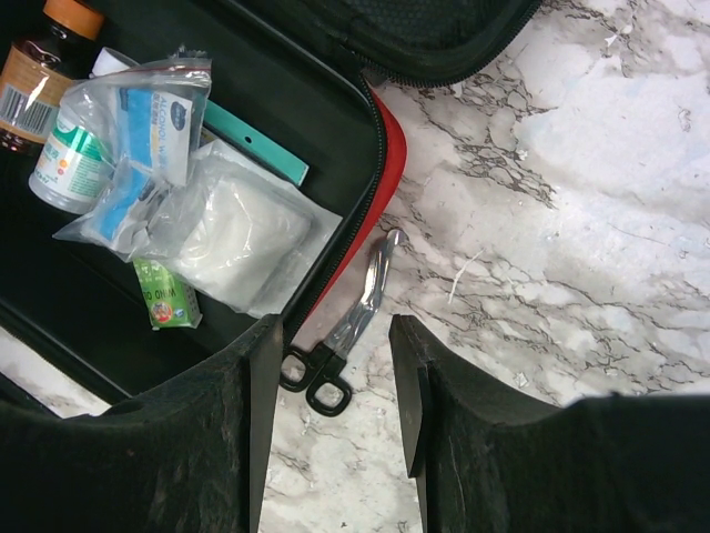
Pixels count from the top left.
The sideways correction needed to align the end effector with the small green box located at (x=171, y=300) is 12 cm to the left.
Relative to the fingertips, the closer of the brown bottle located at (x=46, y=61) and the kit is the kit.
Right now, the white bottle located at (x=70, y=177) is 22 cm from the gripper tips.
